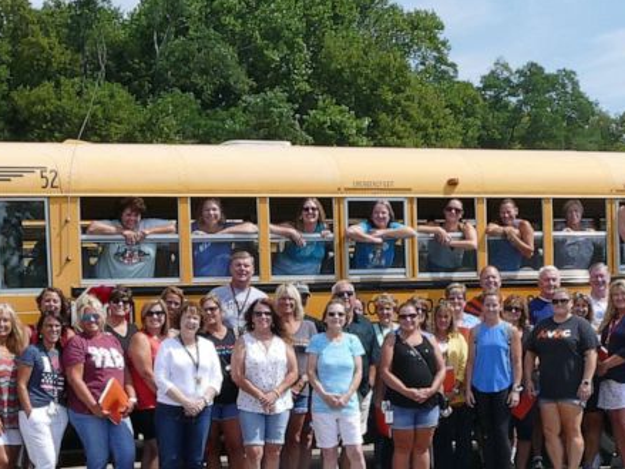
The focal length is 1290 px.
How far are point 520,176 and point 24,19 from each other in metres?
40.4

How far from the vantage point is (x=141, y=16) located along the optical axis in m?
51.7

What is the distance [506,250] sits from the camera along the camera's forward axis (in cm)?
1253

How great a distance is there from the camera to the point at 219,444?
35.7 ft

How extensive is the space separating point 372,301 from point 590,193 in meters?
2.70

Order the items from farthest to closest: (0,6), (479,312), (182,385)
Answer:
1. (0,6)
2. (479,312)
3. (182,385)

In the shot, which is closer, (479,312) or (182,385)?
(182,385)

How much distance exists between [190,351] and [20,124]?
38.6m

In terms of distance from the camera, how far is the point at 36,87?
47.3m

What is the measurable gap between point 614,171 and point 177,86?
39.2 meters

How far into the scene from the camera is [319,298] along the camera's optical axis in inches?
462

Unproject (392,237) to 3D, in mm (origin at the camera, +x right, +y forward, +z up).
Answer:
(742, 12001, -27)

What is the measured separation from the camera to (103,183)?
11.2m

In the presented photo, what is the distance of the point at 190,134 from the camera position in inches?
1870

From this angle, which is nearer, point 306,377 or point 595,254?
point 306,377

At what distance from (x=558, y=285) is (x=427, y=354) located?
1800 mm

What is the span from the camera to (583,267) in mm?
12863

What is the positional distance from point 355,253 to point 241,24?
42.7 metres

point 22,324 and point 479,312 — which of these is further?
point 479,312

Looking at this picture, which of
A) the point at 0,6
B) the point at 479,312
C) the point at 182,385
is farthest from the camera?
the point at 0,6

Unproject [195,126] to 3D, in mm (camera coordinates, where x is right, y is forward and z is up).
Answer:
(-4295, 47801, 3983)

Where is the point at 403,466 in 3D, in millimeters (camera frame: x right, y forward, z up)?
(745, 10525, -1898)

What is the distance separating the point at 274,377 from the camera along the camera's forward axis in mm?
10075
